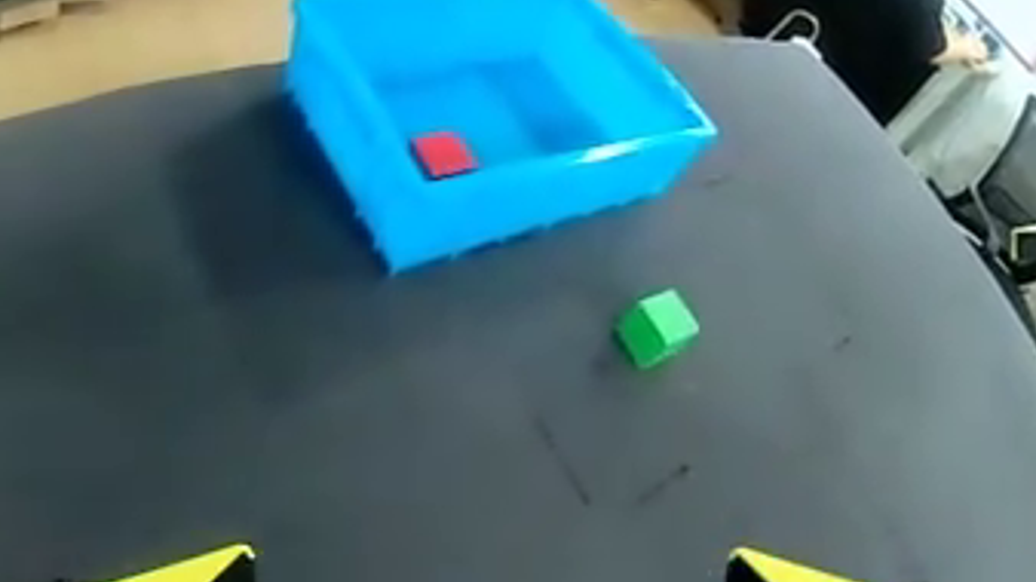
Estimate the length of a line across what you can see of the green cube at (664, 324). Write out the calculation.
Real size ≈ 4.3 cm
Edge pixels: (623, 345), (691, 311)
Size in the image = sqrt((691 - 623)^2 + (345 - 311)^2) = 76 px
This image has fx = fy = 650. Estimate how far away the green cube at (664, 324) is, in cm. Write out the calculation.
Depth = focal length * real size / size in the image = 650 * 4.3 / 76 = 36.8 cm
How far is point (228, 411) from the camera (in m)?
0.27
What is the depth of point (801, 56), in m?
0.72
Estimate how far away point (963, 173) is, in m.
2.15
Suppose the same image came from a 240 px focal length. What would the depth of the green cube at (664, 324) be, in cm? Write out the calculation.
Depth = focal length * real size / size in the image = 240 * 4.3 / 76 = 13.6 cm
